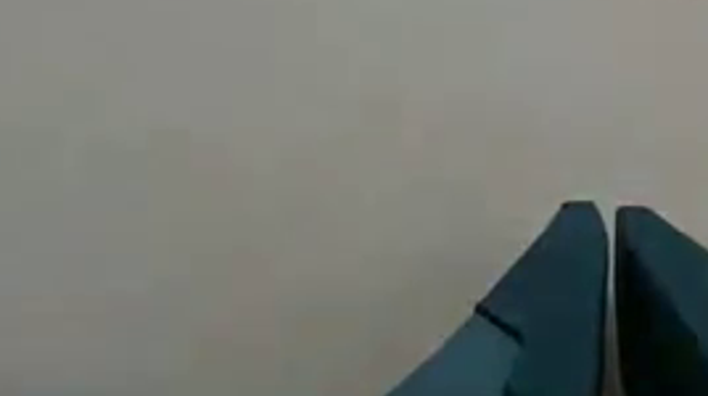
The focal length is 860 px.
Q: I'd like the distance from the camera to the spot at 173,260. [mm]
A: 140 mm
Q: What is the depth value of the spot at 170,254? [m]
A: 0.14 m
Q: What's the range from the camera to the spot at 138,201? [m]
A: 0.15 m
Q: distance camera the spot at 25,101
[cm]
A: 16 cm
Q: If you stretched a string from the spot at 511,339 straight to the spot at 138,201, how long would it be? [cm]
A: 9 cm
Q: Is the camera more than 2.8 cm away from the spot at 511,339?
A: yes
